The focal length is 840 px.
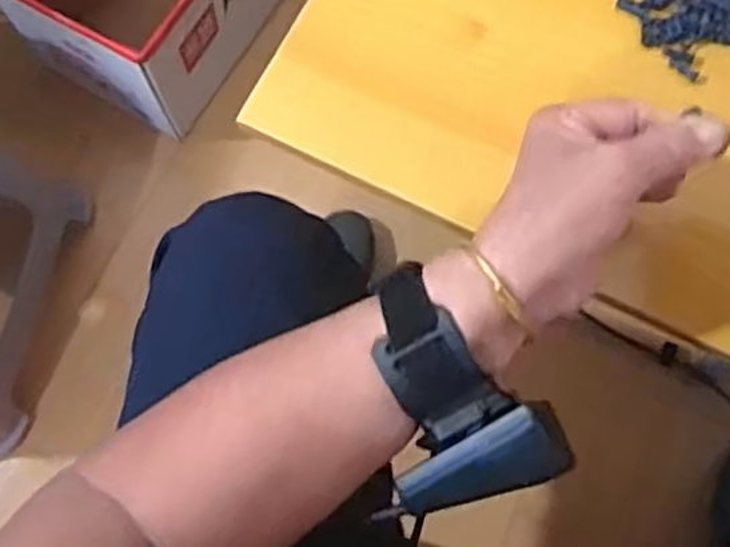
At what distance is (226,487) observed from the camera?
336 millimetres

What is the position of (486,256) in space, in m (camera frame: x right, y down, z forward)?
(0.048, -0.009, 0.338)

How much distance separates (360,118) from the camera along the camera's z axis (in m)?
0.437

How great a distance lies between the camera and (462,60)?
44.4 centimetres

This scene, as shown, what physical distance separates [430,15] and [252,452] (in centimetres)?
24.8

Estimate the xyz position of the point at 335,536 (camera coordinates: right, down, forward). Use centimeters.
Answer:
(-1.7, 14.0, 49.6)

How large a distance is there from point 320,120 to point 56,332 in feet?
1.742

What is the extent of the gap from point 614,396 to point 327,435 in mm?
595

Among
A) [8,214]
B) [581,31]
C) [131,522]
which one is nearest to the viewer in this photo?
[131,522]

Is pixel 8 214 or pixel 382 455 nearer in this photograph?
pixel 382 455

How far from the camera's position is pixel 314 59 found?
44.0 cm

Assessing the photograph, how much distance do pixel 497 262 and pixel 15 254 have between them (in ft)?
1.938

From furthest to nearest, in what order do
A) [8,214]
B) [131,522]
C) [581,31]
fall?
[8,214]
[581,31]
[131,522]

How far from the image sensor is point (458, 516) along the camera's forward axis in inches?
33.07

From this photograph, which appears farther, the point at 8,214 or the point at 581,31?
the point at 8,214

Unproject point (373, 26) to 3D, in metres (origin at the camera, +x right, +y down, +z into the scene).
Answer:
(0.004, -0.136, 0.443)

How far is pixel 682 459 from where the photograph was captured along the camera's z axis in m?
0.840

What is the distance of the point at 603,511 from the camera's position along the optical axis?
0.865 metres

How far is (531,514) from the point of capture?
84.6 centimetres

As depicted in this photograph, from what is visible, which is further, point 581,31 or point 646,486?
point 646,486

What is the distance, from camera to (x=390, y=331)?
0.342m

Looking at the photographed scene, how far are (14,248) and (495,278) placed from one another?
589mm

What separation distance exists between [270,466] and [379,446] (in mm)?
46
